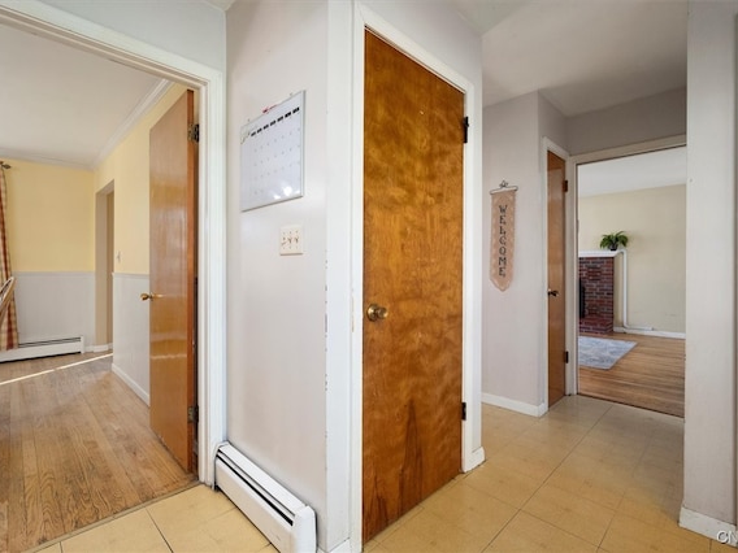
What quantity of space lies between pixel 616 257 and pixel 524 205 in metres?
4.88

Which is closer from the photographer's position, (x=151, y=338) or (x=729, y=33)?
(x=729, y=33)

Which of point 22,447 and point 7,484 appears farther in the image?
point 22,447

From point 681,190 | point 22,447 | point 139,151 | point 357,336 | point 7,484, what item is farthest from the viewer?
point 681,190

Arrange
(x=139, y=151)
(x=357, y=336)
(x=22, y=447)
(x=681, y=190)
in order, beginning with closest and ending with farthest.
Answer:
(x=357, y=336)
(x=22, y=447)
(x=139, y=151)
(x=681, y=190)

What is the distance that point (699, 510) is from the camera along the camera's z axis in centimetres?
156

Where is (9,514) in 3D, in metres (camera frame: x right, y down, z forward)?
(-1.54, 1.02, 1.53)

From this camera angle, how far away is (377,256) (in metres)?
1.49

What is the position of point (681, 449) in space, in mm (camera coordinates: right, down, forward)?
(1843, 1027, 2287)

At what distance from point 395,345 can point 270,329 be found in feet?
1.72

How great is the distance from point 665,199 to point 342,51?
6.85 metres

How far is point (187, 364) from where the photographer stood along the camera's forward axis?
6.10 ft

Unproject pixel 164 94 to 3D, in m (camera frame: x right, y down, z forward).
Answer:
(-1.42, -1.27, 2.53)

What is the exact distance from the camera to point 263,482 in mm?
1487

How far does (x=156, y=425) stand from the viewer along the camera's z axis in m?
2.26

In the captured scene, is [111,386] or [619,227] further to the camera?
[619,227]

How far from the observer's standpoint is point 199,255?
5.91 feet

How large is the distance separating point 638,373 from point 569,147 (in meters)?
2.46

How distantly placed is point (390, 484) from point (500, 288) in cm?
185

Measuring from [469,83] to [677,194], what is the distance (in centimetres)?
590

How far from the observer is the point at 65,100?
2746 mm

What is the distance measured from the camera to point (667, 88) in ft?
9.12

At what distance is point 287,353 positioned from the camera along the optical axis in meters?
1.45
